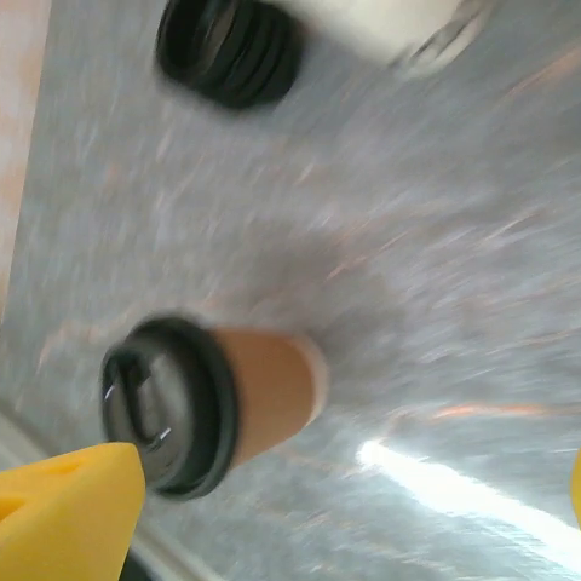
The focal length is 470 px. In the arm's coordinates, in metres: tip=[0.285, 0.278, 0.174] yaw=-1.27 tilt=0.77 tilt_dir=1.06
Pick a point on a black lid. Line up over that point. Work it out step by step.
Black lid: pixel (168, 380)
Spot straight below the gripper: (540, 381)
Error right in the image ≈ -0.132 m
Error up in the image ≈ 0.002 m
Image right, in the arm's axes = (cos(yaw), sin(yaw)) = (cos(-1.27), sin(-1.27)) = (0.296, -0.955)
Image up, in the arm's axes = (-sin(yaw), cos(yaw)) = (0.955, 0.296)
Move = error right * image right + error up * image up = -0.132 * (0.296, -0.955) + 0.002 * (0.955, 0.296) = (-0.037, 0.127) m
Goal = tip + move = (0.285, 0.278) + (-0.037, 0.127) = (0.248, 0.405) m
Distance to move = sqrt((-0.037)^2 + 0.127^2) = 0.132 m
Lined up before the move (within 0.02 m)? 0.132 >= 0.02, so no
